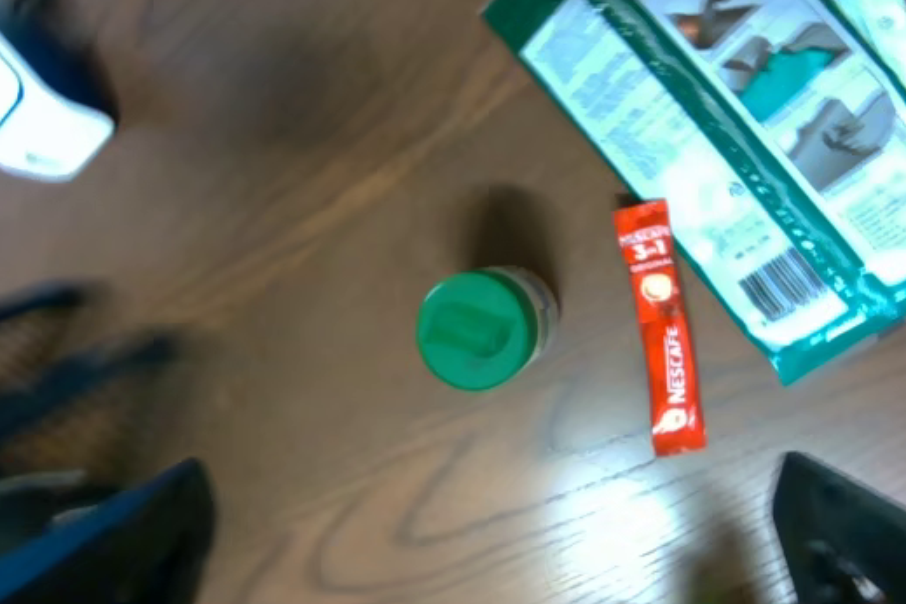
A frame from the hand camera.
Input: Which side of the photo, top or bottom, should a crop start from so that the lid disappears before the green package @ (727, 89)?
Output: bottom
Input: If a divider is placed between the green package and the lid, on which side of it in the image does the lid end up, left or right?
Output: left
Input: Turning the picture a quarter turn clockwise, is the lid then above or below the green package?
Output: above
